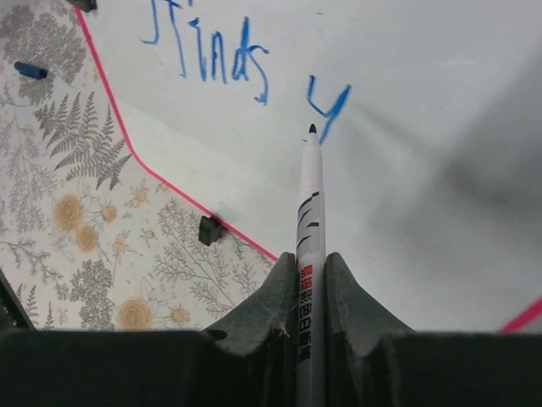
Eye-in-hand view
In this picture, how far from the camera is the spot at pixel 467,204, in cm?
17.3 centimeters
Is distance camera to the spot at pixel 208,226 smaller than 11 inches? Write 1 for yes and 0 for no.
0
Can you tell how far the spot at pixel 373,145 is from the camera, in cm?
19.0 centimeters
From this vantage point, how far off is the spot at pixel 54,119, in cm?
49.5 centimeters
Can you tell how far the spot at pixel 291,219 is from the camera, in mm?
291 millimeters
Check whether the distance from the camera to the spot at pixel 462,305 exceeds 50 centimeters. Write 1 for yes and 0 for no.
0
